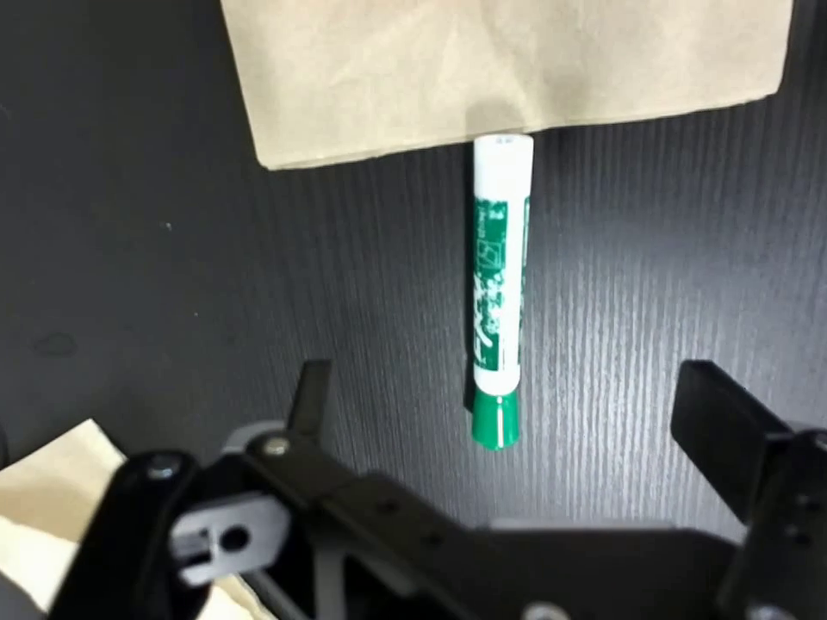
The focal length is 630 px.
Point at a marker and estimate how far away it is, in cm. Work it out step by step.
Location: (501, 284)
Endpoints: (471, 292), (522, 293)
Span in pixels = √((522 - 471)² + (293 - 292)²) = 51 px
Actual span ≈ 1.7 cm
Distance from the camera = focal length × actual span / span in pixels = 630 × 1.7 / 51 = 21.0 cm
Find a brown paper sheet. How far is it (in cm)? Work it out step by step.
Location: (499, 69)
Endpoints: (240, 85), (779, 85)
Span in pixels = 779 - 240 = 539 px
Actual span ≈ 16.4 cm
Distance from the camera = focal length × actual span / span in pixels = 630 × 16.4 / 539 = 19.2 cm
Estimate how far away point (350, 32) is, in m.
0.192
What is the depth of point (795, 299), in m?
0.220
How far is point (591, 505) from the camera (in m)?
0.269
